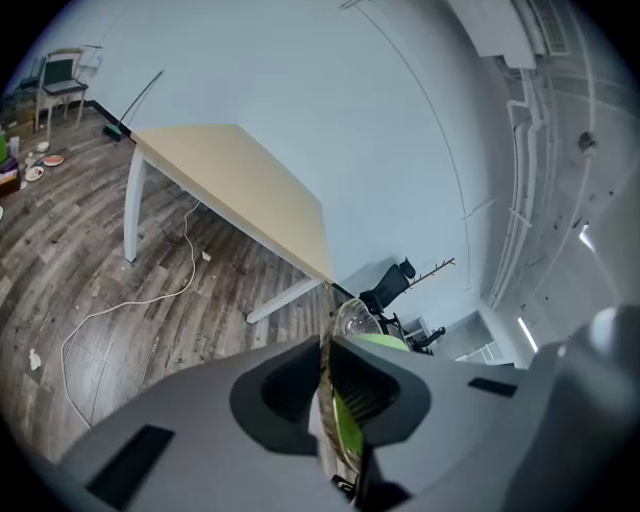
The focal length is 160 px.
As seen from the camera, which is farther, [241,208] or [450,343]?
[450,343]

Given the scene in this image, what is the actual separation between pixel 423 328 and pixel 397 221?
11.326 feet

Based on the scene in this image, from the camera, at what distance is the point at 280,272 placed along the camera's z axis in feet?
5.196

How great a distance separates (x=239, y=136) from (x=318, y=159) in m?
0.641

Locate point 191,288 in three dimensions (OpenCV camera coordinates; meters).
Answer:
(-0.810, 0.201, 0.823)

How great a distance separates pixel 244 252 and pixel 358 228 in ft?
3.877

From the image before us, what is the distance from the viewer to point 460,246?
77.08 inches

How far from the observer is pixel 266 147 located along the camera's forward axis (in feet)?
3.635

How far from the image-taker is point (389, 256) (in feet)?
6.527

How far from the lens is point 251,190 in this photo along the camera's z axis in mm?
616

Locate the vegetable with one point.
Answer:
(348, 428)

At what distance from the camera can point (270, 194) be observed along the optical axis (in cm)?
73.2

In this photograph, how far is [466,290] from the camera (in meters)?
2.917

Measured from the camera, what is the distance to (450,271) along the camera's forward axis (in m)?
2.354

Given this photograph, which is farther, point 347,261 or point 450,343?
point 450,343

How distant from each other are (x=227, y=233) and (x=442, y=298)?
418.4 centimetres

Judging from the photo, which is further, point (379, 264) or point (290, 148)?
point (379, 264)

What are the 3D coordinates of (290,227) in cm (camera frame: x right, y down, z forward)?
(-13.4, -12.7, 69.7)
